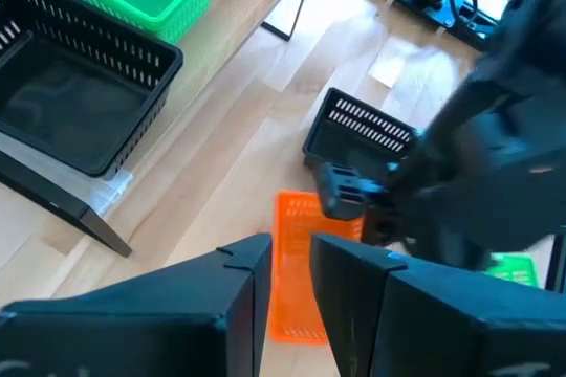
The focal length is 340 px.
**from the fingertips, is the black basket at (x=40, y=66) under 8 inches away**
No.

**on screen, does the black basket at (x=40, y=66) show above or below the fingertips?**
Above.

